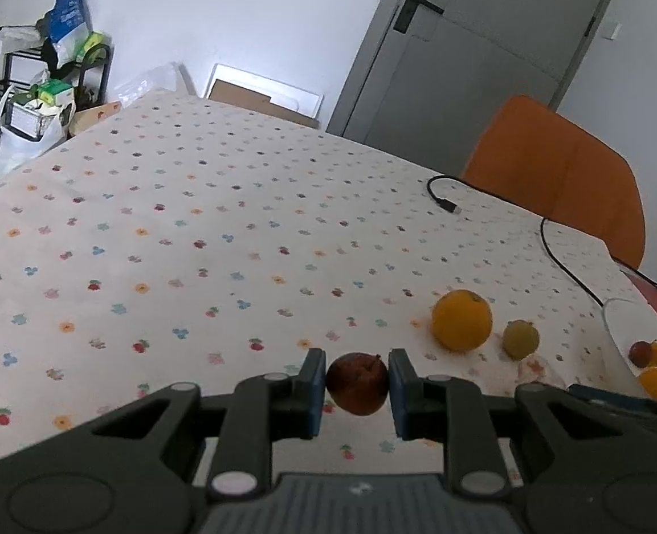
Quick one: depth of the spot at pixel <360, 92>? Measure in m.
approx. 1.6 m
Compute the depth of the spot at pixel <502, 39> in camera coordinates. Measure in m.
approx. 1.4 m
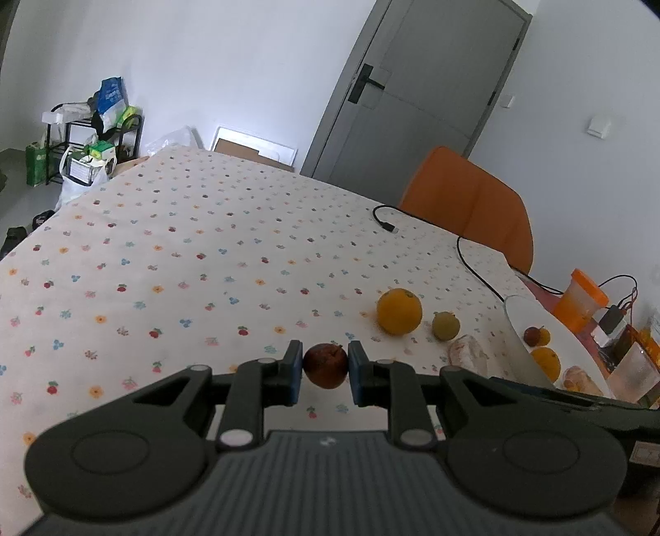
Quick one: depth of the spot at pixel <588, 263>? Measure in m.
approx. 0.8 m
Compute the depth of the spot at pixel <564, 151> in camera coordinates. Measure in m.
approx. 0.9 m
